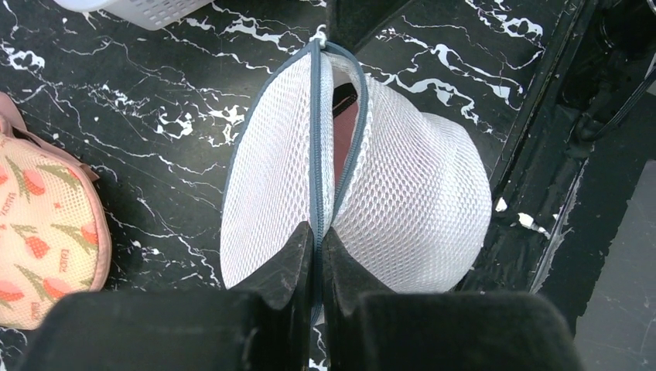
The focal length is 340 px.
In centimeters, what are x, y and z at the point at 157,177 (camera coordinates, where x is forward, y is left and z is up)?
(35.6, 17.6, 1.2)

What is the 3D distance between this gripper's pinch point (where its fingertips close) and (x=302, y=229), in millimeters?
21

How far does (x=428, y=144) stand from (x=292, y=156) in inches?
3.29

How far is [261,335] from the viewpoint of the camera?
42 mm

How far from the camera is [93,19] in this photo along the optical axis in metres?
0.38

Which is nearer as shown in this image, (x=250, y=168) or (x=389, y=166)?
(x=389, y=166)

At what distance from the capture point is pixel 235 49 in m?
0.37

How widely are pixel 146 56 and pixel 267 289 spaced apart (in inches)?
15.19

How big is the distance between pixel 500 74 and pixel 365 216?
0.974ft

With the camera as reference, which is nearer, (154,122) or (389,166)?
(389,166)

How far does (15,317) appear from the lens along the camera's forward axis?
1.034 feet

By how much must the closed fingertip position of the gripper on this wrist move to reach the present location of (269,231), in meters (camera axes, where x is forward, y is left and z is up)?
(0.016, 0.024, -0.002)

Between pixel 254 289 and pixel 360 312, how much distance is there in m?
0.05

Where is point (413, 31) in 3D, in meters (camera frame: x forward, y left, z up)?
(0.364, -0.100, 0.173)

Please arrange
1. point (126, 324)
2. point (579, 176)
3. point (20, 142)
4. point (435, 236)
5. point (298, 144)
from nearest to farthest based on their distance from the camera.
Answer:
point (126, 324), point (298, 144), point (435, 236), point (20, 142), point (579, 176)

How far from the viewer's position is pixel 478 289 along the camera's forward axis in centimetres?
33.4

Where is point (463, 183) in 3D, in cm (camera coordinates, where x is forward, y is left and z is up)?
(20.1, -8.5, 0.3)

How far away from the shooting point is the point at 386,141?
0.17m

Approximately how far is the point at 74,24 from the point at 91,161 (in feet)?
0.54

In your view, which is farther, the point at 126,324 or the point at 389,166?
the point at 389,166

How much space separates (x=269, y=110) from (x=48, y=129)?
328 mm

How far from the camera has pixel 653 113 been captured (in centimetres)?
34.4

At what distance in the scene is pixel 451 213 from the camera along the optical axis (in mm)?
190

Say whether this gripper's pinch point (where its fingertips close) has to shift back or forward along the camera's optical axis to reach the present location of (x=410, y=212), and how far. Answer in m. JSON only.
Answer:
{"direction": "forward", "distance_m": 0.022}

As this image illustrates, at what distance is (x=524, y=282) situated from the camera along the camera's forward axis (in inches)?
13.15

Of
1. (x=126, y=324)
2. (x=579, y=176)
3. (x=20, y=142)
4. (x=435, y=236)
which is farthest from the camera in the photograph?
(x=579, y=176)

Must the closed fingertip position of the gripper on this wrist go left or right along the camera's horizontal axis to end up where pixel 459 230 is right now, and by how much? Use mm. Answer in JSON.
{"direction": "right", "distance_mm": 83}
